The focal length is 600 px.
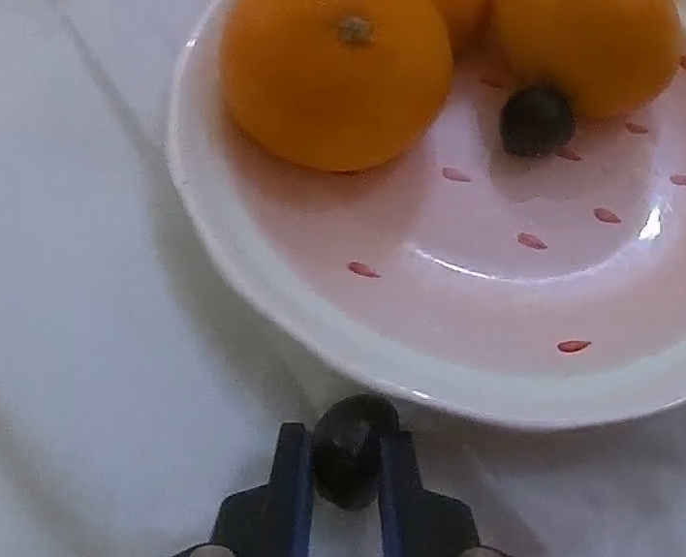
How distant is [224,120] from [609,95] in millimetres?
114

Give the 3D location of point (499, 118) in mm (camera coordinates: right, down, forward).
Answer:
(50, -52, 183)

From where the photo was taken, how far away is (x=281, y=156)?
0.522 ft

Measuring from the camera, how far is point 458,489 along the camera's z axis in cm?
13.5

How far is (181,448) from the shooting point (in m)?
0.13

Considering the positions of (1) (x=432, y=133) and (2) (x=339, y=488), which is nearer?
(2) (x=339, y=488)

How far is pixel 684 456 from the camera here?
0.13 metres

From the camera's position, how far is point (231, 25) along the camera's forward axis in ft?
0.48

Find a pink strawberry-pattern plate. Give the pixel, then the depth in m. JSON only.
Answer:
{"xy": [533, 295], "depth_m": 0.156}

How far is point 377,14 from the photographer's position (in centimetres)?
13.5

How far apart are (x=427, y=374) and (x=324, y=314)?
27 millimetres

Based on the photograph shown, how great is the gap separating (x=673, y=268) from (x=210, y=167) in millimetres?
134

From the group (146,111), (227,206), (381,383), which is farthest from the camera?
(146,111)

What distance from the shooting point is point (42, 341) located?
0.14 m

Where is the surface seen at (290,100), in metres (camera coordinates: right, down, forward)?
(-0.013, -0.044, 0.142)

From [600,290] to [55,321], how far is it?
0.15 meters

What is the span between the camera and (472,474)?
0.14 meters

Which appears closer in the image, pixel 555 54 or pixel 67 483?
pixel 67 483
